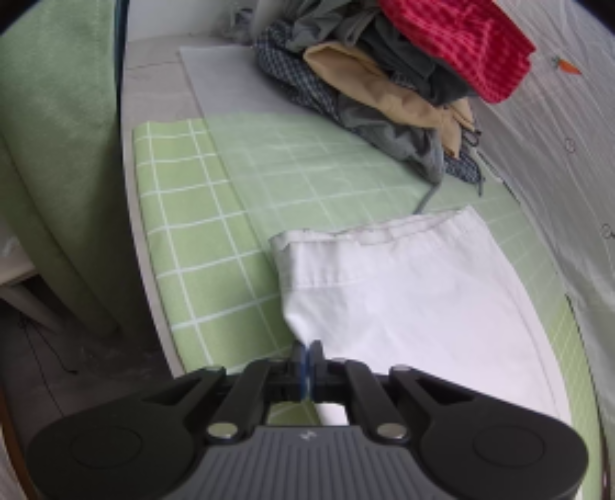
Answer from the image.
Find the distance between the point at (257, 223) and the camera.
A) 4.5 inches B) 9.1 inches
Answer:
B)
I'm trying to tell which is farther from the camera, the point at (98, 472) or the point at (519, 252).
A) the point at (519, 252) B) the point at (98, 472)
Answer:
A)
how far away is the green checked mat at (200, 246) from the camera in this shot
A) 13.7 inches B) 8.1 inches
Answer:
B)
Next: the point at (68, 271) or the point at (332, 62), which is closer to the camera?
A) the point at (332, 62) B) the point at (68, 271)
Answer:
A)
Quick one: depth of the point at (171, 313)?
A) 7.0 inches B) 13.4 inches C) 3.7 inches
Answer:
A)
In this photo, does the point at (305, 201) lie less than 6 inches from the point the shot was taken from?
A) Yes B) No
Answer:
B)
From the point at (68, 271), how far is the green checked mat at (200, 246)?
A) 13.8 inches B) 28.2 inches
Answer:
A)
